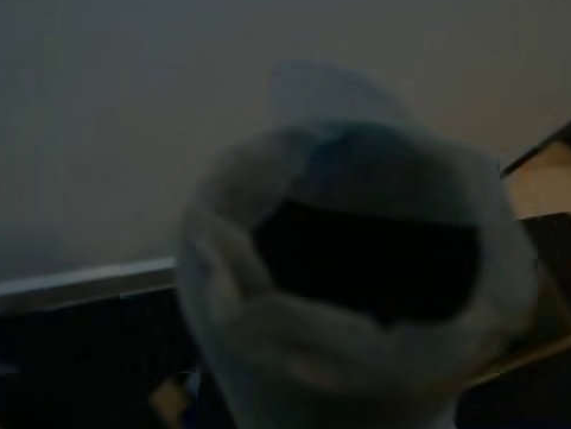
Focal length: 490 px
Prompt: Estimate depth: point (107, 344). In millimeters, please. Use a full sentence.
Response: Point (107, 344) appears at a camera distance of 625 millimeters.

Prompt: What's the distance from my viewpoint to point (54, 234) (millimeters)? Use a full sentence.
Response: In this image, the depth of point (54, 234) is roughly 484 millimeters.

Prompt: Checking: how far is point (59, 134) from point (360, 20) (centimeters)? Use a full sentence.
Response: The Euclidean distance from point (59, 134) to point (360, 20) measures 23.7 centimeters.

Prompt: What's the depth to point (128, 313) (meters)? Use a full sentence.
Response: The distance between the lens and point (128, 313) is 0.652 meters.

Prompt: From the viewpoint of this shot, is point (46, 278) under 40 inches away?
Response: Yes

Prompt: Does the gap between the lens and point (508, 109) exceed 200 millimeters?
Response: Yes

